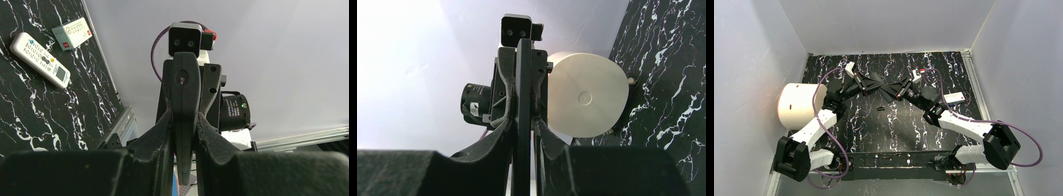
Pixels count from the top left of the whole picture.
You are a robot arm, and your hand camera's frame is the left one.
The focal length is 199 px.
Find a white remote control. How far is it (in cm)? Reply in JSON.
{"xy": [40, 60], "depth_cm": 38.6}
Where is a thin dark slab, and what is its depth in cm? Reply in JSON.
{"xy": [184, 93], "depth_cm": 9.1}
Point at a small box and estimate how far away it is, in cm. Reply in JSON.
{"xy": [73, 32], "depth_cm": 49.4}
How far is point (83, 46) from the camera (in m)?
0.587
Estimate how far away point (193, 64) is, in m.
0.093
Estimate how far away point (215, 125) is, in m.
0.225
